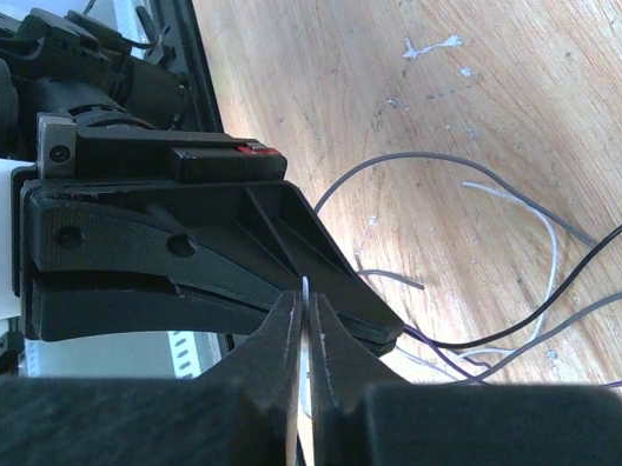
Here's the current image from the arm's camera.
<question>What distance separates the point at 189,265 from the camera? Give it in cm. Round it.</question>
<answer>15 cm.</answer>
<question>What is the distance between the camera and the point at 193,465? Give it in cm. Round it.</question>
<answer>4 cm.</answer>
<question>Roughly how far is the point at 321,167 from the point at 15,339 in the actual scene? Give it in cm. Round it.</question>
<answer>62 cm.</answer>
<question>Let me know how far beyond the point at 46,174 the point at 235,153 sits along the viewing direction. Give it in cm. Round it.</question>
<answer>4 cm.</answer>
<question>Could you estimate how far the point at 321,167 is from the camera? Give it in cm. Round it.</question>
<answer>35 cm.</answer>
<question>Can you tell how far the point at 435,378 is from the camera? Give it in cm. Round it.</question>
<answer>27 cm.</answer>
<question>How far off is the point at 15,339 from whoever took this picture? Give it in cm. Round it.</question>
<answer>71 cm.</answer>
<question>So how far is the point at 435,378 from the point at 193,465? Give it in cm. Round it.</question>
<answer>25 cm.</answer>
